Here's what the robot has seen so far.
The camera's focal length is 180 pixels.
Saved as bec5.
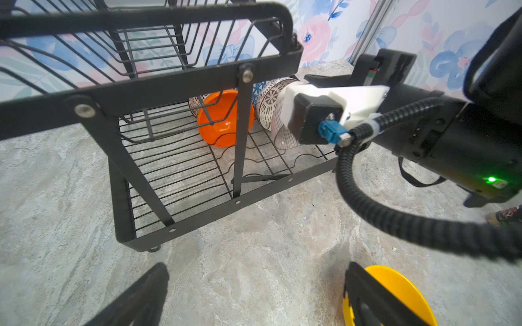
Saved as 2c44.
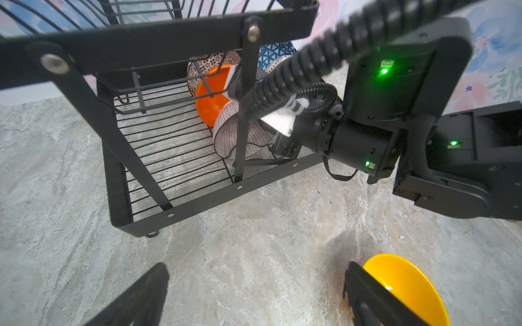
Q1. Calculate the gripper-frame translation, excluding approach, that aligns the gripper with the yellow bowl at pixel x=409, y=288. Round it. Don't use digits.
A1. right: twenty-one centimetres / down: sixteen centimetres

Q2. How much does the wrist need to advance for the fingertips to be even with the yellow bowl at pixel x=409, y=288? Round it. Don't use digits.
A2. nine centimetres

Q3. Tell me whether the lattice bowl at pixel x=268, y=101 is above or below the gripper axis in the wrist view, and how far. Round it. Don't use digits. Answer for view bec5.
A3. up: three centimetres

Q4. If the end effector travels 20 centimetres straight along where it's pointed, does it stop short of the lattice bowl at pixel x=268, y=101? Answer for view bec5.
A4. yes

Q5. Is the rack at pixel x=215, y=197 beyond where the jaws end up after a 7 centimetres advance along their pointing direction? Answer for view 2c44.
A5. yes

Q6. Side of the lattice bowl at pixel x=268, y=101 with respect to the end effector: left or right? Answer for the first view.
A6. right

